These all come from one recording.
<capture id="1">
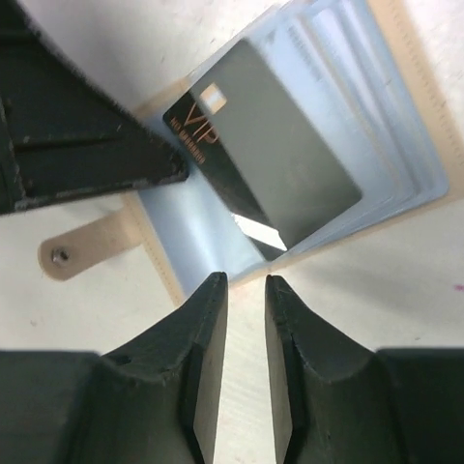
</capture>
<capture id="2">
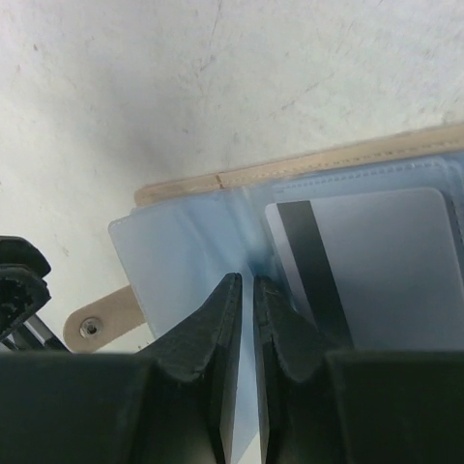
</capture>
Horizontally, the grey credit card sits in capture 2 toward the right.
